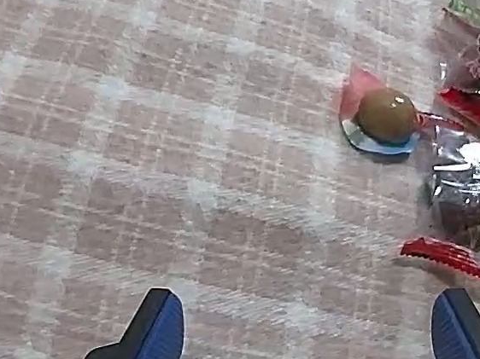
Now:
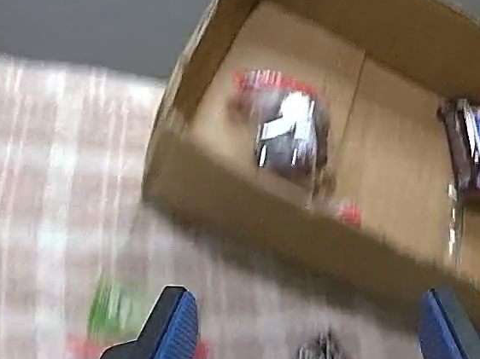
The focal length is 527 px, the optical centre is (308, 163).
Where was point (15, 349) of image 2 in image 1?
[399, 8]
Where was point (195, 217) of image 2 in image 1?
out of view
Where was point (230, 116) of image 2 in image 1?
out of view
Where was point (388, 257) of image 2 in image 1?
out of view
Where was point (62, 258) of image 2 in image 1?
out of view
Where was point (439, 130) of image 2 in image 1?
out of view
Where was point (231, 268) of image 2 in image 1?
out of view
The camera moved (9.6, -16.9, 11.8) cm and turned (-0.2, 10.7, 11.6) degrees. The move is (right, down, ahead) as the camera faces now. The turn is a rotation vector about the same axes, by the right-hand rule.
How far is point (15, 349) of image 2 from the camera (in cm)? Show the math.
In image 1: (399, 8)
Lens distortion: too large to triangulate
Estimated depth ~ 17.8 cm
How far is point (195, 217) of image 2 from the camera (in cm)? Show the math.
In image 1: out of view, so can't triangulate
Estimated depth ~ 22.9 cm
